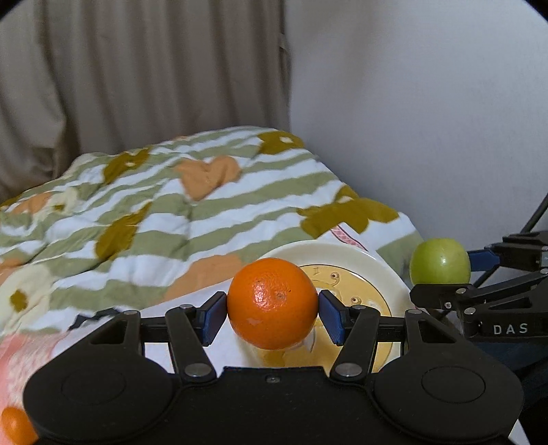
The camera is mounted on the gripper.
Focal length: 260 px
Relative to the camera, the spot at column 173, row 256 sits at a depth of 0.561 meters.
Taking depth into account, the spot at column 173, row 256 and the spot at column 241, row 128 are 0.819 meters apart.
Of the spot at column 347, row 58 and the spot at column 241, row 128, the one farther from the camera is the spot at column 241, row 128.
Between the spot at column 111, row 252 and the spot at column 102, row 108, the one closer to the camera is the spot at column 111, row 252.
In this image, the depth of the spot at column 351, row 27 is roughly 0.623 meters.
